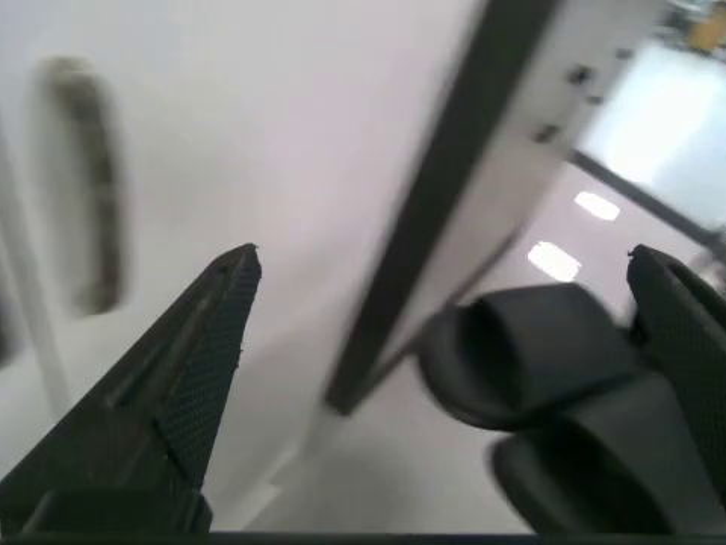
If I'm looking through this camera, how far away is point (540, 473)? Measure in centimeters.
about 24.8 centimeters
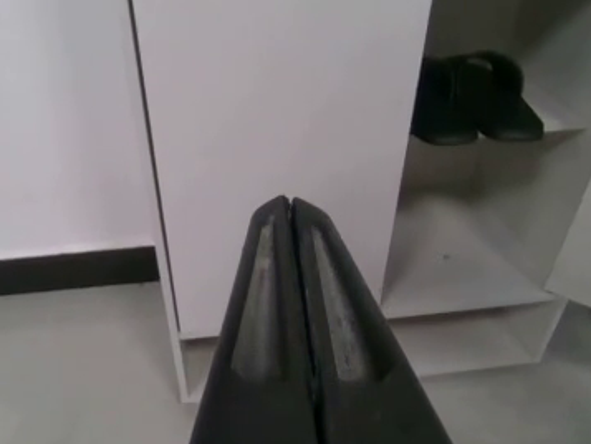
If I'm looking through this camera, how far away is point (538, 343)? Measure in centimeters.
about 61.5 centimeters
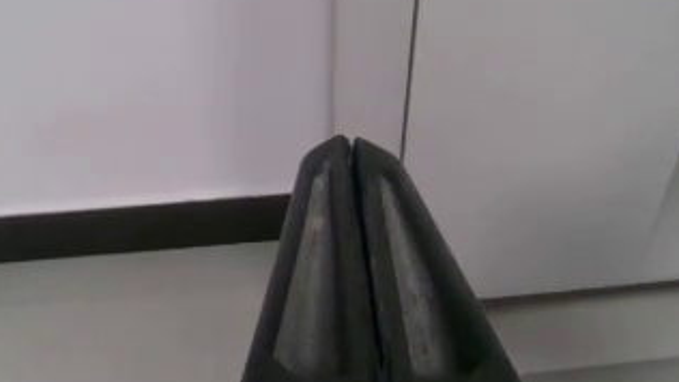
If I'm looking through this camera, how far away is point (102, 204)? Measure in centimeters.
about 65.3 centimeters
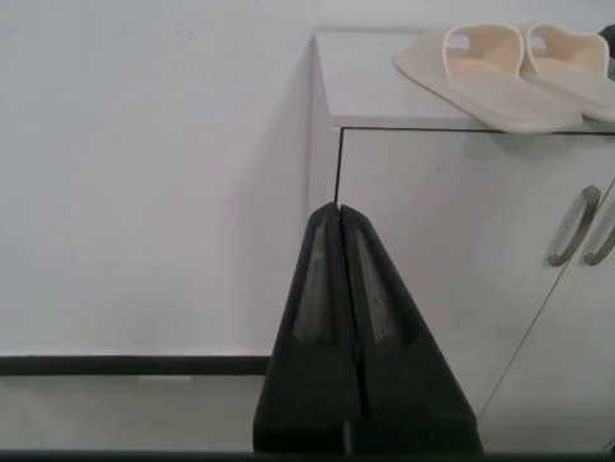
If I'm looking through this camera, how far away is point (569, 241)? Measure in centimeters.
about 31.2 centimeters
